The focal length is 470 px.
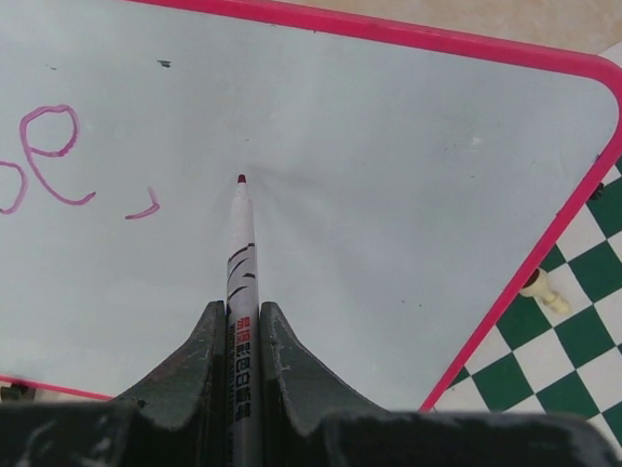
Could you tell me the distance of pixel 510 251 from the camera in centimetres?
20.8

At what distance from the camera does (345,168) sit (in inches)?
7.27

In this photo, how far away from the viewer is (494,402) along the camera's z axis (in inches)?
14.51

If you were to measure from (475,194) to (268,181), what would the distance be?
0.267 ft

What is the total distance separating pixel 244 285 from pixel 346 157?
69mm

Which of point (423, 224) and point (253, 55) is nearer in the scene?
point (253, 55)

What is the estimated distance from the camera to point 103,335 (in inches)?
10.60

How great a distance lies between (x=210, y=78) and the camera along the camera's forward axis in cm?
16.3

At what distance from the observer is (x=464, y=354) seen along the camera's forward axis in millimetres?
257

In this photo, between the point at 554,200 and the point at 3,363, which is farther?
the point at 3,363

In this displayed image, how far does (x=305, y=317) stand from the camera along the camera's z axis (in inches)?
9.66

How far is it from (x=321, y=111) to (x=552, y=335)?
11.91 inches

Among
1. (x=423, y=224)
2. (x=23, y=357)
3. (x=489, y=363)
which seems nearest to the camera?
(x=423, y=224)

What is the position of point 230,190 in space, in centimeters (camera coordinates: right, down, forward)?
(-3.4, -1.8, 19.4)

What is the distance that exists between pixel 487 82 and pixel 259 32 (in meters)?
0.077

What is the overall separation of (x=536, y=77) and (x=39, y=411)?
0.170m

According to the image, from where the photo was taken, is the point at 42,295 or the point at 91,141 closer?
the point at 91,141

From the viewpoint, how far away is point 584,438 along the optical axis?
0.036 m

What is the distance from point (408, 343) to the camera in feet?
0.839

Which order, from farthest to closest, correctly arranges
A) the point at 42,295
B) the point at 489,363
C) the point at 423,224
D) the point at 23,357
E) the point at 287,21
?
the point at 489,363 → the point at 23,357 → the point at 42,295 → the point at 423,224 → the point at 287,21

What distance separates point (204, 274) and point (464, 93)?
13.9 centimetres

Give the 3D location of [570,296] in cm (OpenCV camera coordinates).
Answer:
(20.0, 4.9, 38.2)

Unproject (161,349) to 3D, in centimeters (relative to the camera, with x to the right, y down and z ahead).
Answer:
(-9.2, 7.1, 27.6)
